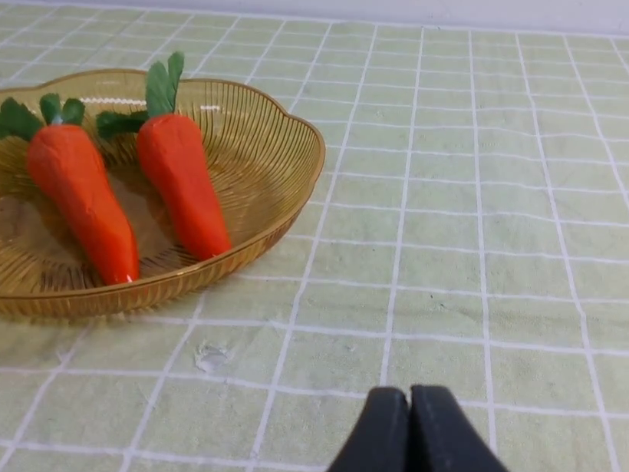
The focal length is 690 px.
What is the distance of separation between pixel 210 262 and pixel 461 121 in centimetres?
27.9

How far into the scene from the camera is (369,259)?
388 mm

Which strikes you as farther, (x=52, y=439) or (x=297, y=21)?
(x=297, y=21)

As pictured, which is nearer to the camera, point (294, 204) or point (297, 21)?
point (294, 204)

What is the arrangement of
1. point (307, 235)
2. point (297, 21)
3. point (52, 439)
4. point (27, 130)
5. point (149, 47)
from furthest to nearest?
point (297, 21), point (149, 47), point (27, 130), point (307, 235), point (52, 439)

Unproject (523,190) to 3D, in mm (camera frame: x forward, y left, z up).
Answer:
(446, -137, 30)

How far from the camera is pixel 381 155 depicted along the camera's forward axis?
49.3 cm

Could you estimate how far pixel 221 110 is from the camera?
0.499 metres

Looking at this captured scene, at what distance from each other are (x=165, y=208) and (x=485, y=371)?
0.222 metres

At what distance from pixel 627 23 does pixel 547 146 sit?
0.964ft

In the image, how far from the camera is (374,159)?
489 millimetres

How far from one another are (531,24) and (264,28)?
277 mm

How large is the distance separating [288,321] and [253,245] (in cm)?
4.1

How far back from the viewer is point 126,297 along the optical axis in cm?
31.6

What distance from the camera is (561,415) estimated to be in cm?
28.8

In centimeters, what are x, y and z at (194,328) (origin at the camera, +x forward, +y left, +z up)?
(34.4, 5.8, -4.5)

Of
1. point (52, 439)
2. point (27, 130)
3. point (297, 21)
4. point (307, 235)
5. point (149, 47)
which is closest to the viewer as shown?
point (52, 439)

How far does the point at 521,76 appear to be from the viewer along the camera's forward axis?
0.609 m

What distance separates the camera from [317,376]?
1.031 feet

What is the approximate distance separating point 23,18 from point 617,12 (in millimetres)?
604

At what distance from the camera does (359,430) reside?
9.7 cm

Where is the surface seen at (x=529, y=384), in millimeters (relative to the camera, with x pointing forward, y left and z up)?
(304, -97, -67)

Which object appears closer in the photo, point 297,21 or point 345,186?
point 345,186
